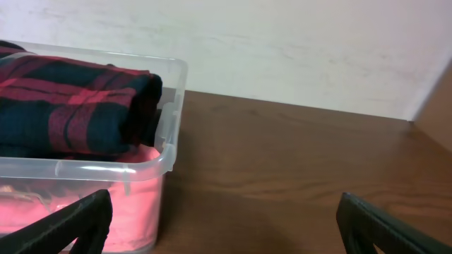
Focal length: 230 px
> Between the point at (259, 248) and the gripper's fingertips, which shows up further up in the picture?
the gripper's fingertips
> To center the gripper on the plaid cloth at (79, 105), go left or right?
left
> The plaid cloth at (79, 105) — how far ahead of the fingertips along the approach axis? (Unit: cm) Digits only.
9.2
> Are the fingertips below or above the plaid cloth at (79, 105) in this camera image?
below
